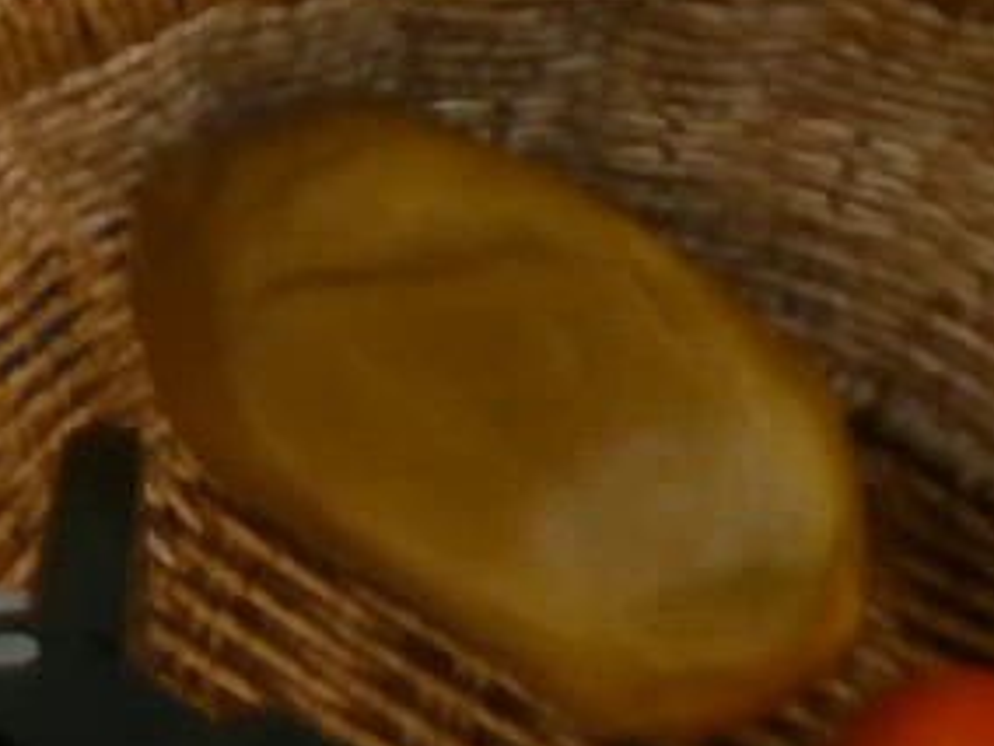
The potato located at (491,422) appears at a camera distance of 21.8 cm.
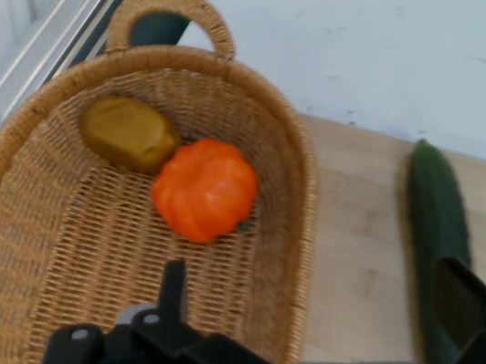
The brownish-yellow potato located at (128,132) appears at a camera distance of 43.9 cm.
